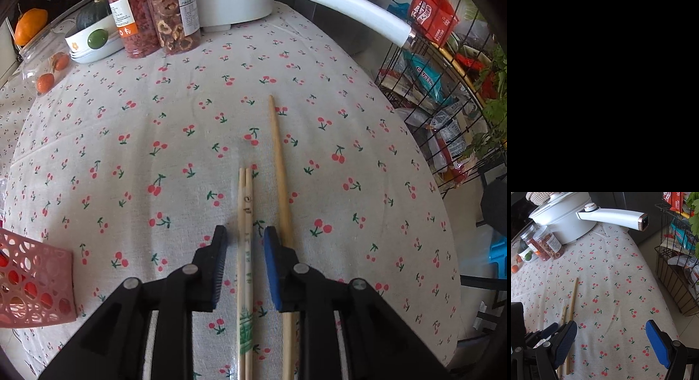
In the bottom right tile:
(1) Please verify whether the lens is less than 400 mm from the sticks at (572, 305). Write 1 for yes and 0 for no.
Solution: 1
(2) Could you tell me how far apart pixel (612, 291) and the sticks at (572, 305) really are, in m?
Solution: That's roughly 0.097 m.
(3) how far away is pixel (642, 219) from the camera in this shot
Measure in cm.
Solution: Pixel (642, 219) sits about 17.9 cm away.
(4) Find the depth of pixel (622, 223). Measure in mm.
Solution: Somewhere near 212 mm.
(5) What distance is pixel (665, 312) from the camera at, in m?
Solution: Roughly 0.181 m from the viewpoint.
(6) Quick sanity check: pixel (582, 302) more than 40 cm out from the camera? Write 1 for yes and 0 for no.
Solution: 0
